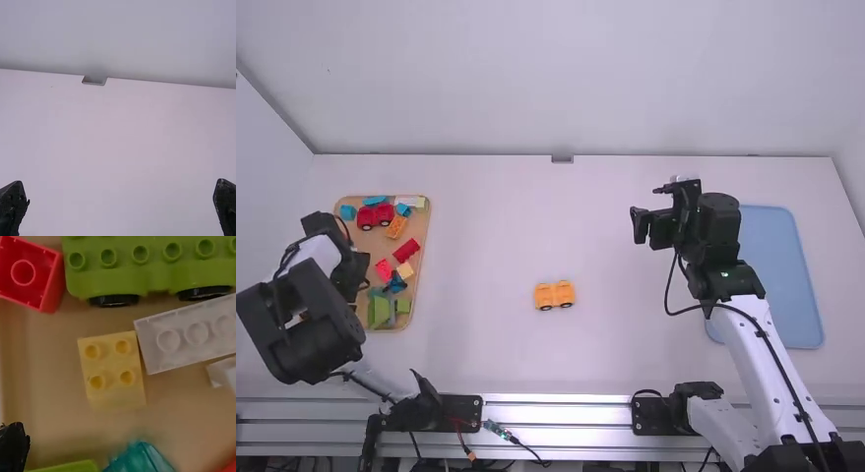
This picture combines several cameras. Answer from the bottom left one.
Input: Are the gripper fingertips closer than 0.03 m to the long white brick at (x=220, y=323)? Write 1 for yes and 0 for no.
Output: 0
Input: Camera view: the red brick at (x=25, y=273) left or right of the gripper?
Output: left
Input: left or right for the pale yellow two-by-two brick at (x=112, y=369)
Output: left
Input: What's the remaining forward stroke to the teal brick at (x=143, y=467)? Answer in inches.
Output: about 1.0 in
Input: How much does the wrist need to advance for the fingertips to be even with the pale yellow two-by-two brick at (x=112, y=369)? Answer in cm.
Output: about 3.5 cm
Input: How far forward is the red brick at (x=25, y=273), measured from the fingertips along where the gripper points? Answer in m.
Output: about 0.061 m
